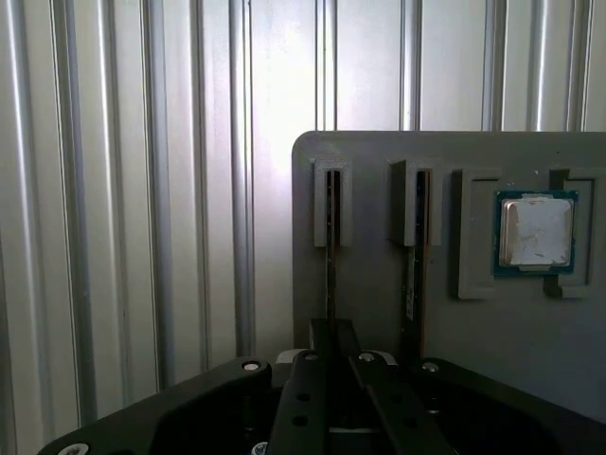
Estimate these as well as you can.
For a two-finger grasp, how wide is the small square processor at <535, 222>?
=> 3.4 centimeters
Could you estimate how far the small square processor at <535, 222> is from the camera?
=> 15.9 centimeters
